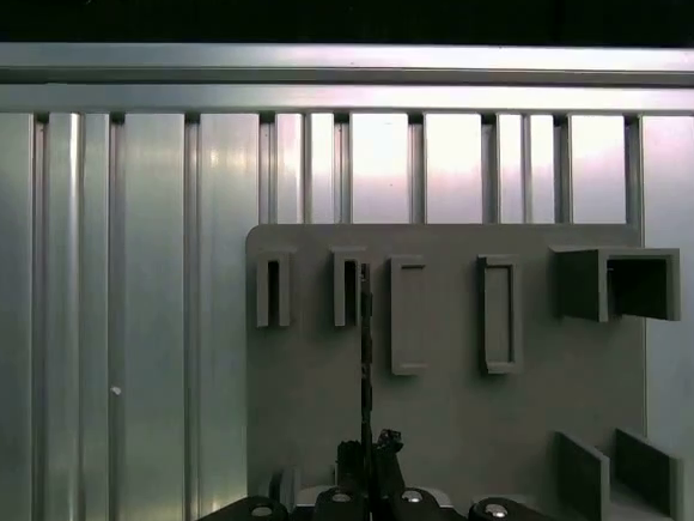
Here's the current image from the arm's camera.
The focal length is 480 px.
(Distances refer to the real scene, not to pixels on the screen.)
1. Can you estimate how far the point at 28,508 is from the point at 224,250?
Approximately 16.8 cm.
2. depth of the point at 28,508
Approximately 23.8 cm.
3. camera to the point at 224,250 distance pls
Approximately 24.4 cm.
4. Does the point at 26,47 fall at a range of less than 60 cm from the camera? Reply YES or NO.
YES.
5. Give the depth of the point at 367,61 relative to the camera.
Approximately 25.0 cm.
